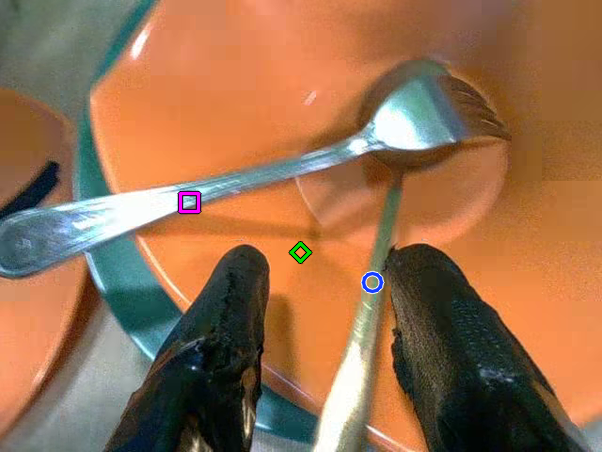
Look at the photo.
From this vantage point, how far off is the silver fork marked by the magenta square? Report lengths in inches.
4.9 inches
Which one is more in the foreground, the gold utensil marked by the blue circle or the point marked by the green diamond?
The gold utensil marked by the blue circle
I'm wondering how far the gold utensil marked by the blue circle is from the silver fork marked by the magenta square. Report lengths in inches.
2.5 inches
